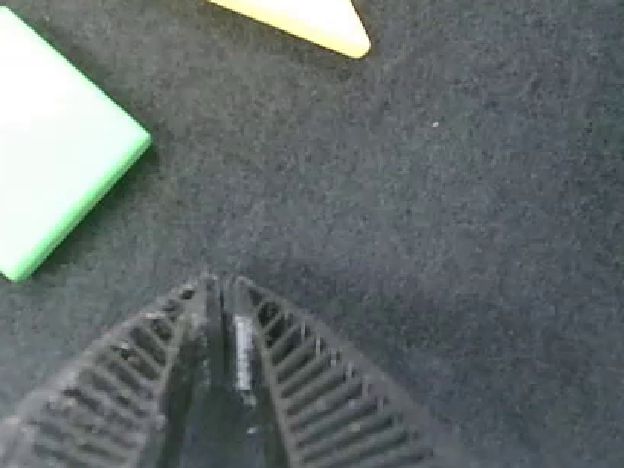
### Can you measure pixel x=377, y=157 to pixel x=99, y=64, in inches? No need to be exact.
Approximately 2 in.

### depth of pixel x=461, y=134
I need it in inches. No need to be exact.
Approximately 5 in.

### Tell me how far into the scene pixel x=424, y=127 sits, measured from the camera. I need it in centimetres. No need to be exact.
Approximately 14 cm.

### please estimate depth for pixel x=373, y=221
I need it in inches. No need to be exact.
Approximately 5 in.

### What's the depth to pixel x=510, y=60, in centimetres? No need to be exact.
Approximately 14 cm.

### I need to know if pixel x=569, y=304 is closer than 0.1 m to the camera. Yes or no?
No.

